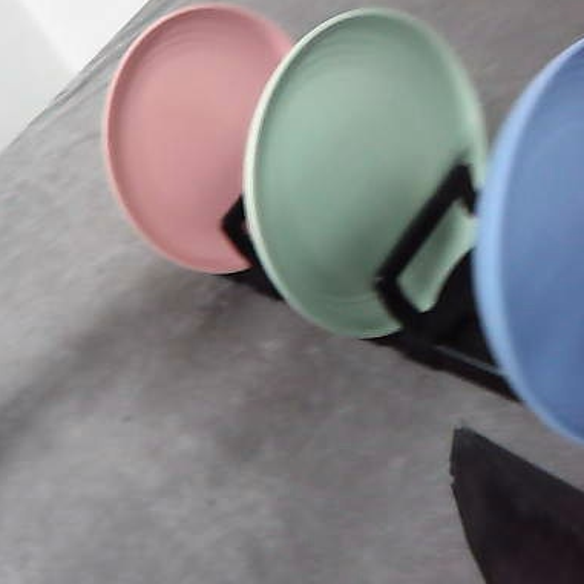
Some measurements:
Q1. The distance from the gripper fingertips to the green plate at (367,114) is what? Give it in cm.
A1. 35.8 cm from the fingertips.

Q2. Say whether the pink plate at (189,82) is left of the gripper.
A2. yes

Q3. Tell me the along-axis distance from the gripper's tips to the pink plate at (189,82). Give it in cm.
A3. Roughly 44.3 cm ahead of the tips.

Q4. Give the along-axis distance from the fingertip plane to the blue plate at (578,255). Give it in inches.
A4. Roughly 9.1 in ahead of the tips.

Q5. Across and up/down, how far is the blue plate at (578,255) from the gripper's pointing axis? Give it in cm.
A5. Move 19.1 cm to the right and 4.1 cm down.

